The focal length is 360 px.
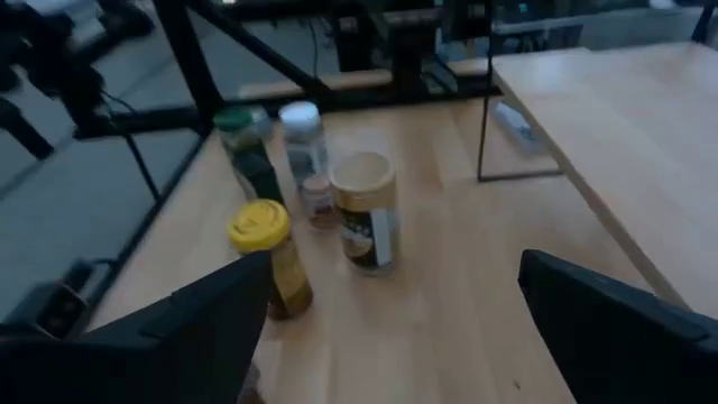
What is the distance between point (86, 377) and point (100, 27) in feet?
3.21

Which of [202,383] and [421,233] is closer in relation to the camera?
[202,383]

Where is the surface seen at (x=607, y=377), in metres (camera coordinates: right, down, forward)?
(0.050, 0.036, 0.074)

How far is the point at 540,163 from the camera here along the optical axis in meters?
0.48

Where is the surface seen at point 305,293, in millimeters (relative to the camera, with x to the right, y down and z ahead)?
(-52, 84, 335)

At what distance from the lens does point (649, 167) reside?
22.6 centimetres

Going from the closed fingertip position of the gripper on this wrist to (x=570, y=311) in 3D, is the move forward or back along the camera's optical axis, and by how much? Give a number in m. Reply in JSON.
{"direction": "back", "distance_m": 0.025}

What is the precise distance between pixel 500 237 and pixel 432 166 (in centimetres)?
15.2

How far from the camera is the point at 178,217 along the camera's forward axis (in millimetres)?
480

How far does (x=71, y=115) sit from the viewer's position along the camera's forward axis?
2.212 ft

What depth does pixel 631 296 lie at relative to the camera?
74 mm

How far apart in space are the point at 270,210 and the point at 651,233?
0.25m

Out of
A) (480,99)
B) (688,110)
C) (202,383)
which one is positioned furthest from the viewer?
(480,99)

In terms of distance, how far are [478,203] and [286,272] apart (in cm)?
24.8

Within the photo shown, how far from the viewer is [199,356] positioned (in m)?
0.07

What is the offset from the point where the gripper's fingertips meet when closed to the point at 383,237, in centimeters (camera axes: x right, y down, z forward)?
(0.9, 1.3, 22.3)

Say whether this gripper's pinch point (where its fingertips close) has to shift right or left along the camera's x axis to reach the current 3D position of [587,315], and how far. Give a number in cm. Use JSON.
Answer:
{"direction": "right", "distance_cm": 3.8}

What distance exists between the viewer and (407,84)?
0.64 meters

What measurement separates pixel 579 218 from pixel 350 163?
0.865ft

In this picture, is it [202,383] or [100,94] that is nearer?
[202,383]

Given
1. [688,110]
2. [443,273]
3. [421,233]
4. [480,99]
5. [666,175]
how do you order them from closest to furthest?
[666,175]
[688,110]
[443,273]
[421,233]
[480,99]

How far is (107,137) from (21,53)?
6.86 inches

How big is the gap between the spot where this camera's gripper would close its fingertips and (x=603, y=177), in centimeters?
18.3

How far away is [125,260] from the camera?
0.43m

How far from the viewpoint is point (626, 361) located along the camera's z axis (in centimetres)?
6.9

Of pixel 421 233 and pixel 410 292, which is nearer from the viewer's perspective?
pixel 410 292

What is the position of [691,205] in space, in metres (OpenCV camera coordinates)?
(0.180, 0.002, 0.197)
